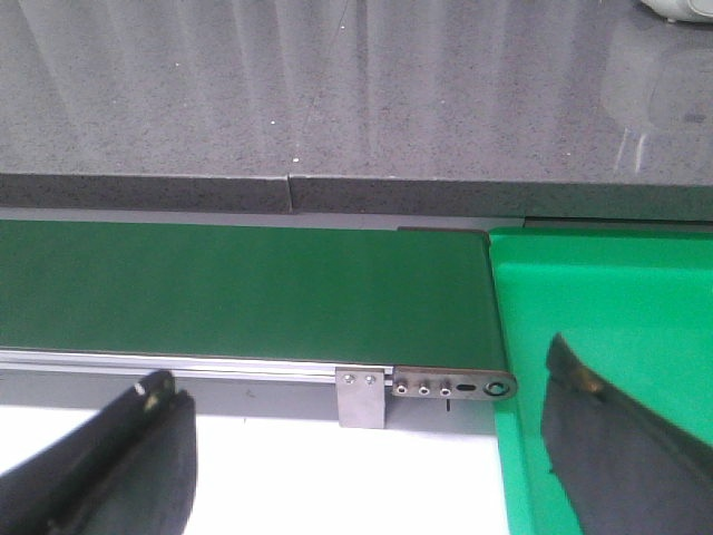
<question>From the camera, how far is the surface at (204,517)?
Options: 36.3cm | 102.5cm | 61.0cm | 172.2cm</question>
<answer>36.3cm</answer>
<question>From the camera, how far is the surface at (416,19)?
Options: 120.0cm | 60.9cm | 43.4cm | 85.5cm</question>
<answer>85.5cm</answer>
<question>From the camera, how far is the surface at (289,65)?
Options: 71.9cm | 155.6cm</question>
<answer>71.9cm</answer>
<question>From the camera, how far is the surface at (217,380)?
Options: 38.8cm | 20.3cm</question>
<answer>38.8cm</answer>
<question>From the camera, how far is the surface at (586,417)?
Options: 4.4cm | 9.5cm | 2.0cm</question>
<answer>9.5cm</answer>
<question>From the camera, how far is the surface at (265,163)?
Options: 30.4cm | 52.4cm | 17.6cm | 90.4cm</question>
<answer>52.4cm</answer>
